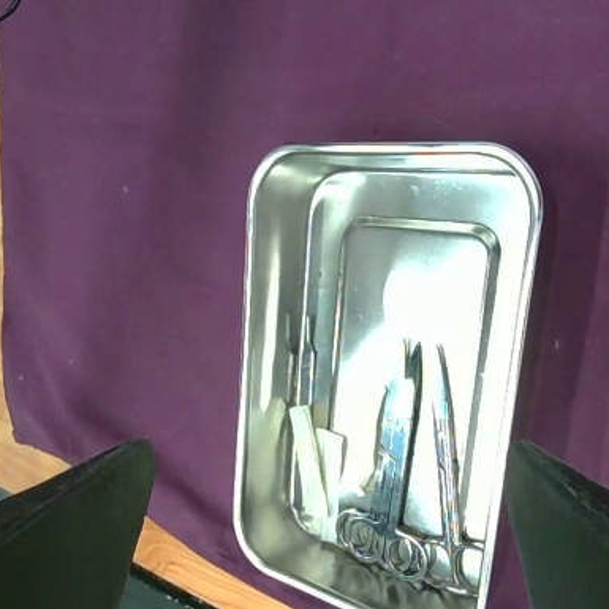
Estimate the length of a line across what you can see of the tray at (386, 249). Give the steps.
Real size ≈ 24.0 cm
Edge pixels: (342, 608), (403, 143)
Size in pixels = √((403 − 342)² + (608 − 143)²) = 469 px
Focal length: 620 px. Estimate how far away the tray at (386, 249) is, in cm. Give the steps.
Depth = focal length × real size / size in pixels = 620 × 24.0 / 469 = 31.7 cm
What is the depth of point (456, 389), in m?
0.326
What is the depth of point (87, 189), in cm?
47.0
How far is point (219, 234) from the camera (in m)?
0.404
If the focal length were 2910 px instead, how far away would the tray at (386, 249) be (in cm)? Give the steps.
Depth = focal length × real size / size in pixels = 2910 × 24.0 / 469 = 148.9 cm
